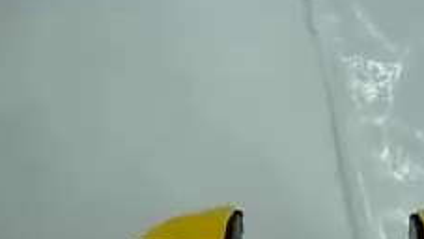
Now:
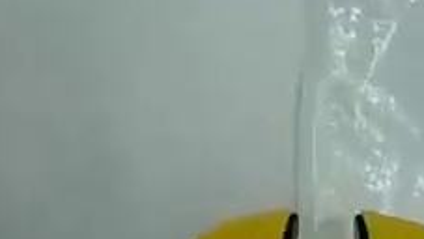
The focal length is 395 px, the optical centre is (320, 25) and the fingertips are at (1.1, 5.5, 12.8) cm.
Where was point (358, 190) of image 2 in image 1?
[403, 212]
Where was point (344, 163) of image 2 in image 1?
[386, 191]
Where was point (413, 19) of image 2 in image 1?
[414, 57]
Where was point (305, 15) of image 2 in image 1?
[319, 71]
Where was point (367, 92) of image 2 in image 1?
[389, 127]
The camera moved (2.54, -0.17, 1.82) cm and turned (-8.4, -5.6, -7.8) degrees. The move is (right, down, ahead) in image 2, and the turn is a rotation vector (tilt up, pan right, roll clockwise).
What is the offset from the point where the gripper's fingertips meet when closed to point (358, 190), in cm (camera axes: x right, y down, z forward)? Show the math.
Match in image 1: (403, 212)
Lens distortion: significant, but it mostly cancels in the depth
Corrected for the turn = (403, 212) rotated by (8.4, 5.6, 7.8) degrees = (416, 160)
Shift in x = 416 − 358 = 58 px
Pixels from centre = 416 − 320 = 96 px
Depth = (focal length × move right − pixels from centre × move ahead) ÷ shift = (395 × 2.54 − 96 × 1.82) ÷ 58 = (1003.3 − 174.72) ÷ 58 = 828.58 ÷ 58 = 14.3 cm
Right of the camera ≈ 1.4 cm
Down from the camera ≈ 6.4 cm
From the fingertips = (right, down, depth) − fingertips = (1.4, 6.4, 14.3) − (1.1, 5.5, 12.8) = (0.3, 0.9, 1.5) cm
Between the fingers? maybe
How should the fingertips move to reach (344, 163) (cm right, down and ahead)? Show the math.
Match in image 1: (386, 191)
Lens distortion: significant, but it mostly cancels in the depth
Corrected for the turn = (386, 191) rotated by (8.4, 5.6, 7.8) degrees = (403, 138)
Shift in x = 403 − 344 = 59 px
Pixels from centre = 403 − 320 = 83 px
Depth = (focal length × move right − pixels from centre × move ahead) ÷ shift = (395 × 2.54 − 83 × 1.82) ÷ 59 = (1003.3 − 151.06) ÷ 59 = 852.24 ÷ 59 = 14.4 cm
Right of the camera ≈ 0.9 cm
Down from the camera ≈ 5.3 cm
From the fingertips = (right, down, depth) − fingertips = (0.9, 5.3, 14.4) − (1.1, 5.5, 12.8) = (-0.2, -0.2, 1.6) cm
Between the fingers? no
